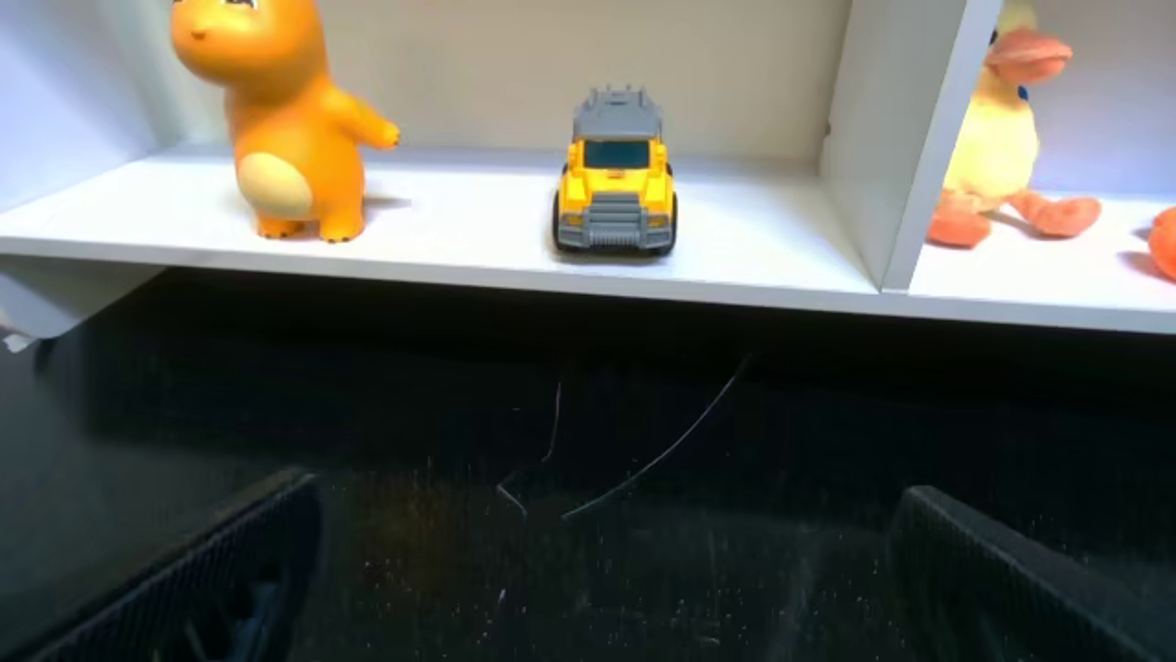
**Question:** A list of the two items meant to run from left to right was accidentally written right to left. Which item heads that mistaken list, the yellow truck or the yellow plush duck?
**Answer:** the yellow plush duck

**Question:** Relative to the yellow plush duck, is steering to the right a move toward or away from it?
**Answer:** toward

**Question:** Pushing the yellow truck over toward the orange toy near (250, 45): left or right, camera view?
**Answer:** left

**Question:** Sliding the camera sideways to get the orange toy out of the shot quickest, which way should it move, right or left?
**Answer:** right

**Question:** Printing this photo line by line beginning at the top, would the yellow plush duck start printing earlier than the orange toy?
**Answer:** no

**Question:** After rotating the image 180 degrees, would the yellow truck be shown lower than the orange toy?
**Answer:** no

